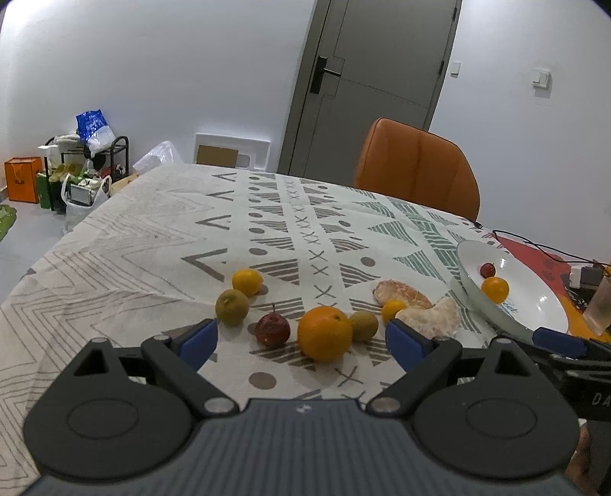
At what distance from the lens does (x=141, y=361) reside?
0.269 ft

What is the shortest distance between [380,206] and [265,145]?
129.1cm

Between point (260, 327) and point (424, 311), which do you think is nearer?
point (260, 327)

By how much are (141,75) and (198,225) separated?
5.417 ft

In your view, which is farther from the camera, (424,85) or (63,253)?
(424,85)

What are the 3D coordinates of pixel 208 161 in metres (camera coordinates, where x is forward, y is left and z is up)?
(1.570, 0.565, 0.556)

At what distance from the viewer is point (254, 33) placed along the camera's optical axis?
1224 millimetres

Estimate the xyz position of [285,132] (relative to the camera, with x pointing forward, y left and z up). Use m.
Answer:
(1.579, 0.104, 0.723)

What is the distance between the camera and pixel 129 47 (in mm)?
1127

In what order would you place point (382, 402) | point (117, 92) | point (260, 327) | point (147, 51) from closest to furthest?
point (382, 402), point (260, 327), point (147, 51), point (117, 92)

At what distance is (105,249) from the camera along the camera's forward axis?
0.238m

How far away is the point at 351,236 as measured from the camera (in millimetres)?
367

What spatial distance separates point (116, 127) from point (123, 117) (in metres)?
0.082

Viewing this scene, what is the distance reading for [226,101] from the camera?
1440mm

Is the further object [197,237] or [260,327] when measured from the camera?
[197,237]

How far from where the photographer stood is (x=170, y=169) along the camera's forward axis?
1.489 feet

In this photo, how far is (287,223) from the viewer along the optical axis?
0.370m

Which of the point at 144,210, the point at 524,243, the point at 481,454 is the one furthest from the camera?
the point at 524,243

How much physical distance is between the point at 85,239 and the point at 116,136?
1.710 meters

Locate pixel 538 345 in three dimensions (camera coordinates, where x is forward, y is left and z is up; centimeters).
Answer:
(18.2, -21.4, -8.3)

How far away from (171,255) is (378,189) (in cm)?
60.9

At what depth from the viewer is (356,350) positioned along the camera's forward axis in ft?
0.715

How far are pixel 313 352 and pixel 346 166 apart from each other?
5.511 feet
